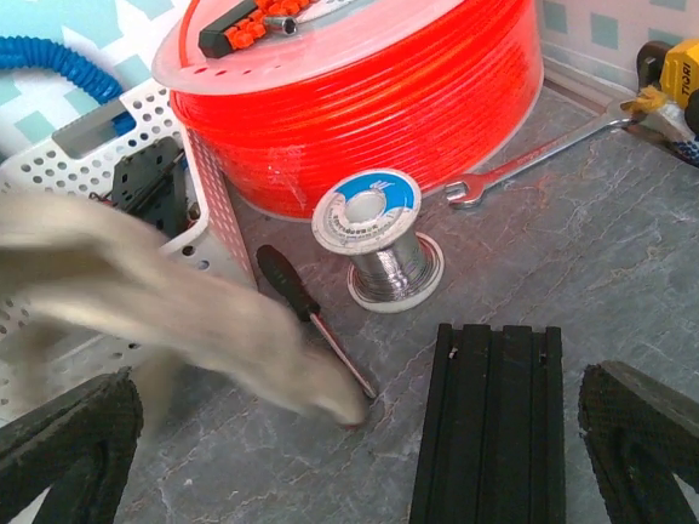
Which one are the fingertips closer to: the screwdriver near (291, 294) or the solder spool near (376, 233)? Answer: solder spool
Looking at the wrist camera feed, what's the up/down separation between the black slotted rail near (487, 427) and the gripper's pointing line? Report lengths in cm. Number only. Use signs: + is down. Answer: 10
Need to know: does aligning with the wrench near (537, 157) require a leftward move of the jaws? True or false? Answer: false
Lateral offset, tool tip to the black slotted rail near (487, 427)? Report lengths in cm. Number only. Use signs: + is right. Answer: 6
how far do I still have to push forward to be even with the black slotted rail near (487, 427)
Report lengths in cm. Number only. Answer: 8
